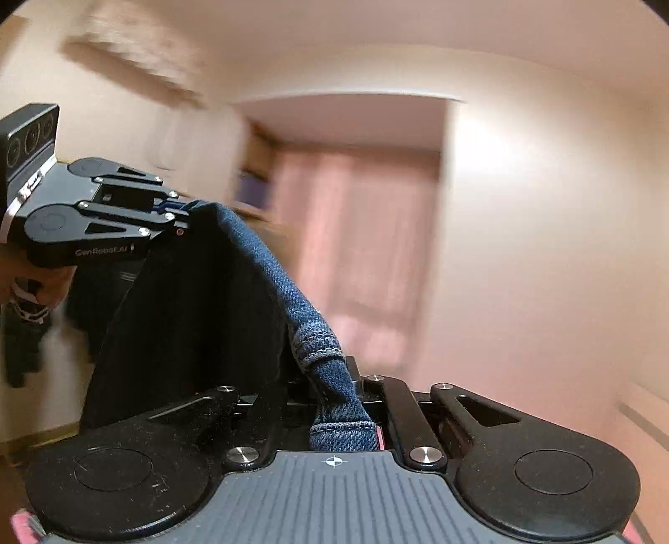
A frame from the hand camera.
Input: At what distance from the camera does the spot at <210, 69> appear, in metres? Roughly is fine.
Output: around 1.43m
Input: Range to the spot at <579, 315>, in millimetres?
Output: around 1086mm
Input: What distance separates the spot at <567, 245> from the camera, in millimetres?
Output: around 1114mm
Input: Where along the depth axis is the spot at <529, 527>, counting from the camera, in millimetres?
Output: around 36mm
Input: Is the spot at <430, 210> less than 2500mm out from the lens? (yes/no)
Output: yes
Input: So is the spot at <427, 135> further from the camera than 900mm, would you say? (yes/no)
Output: yes
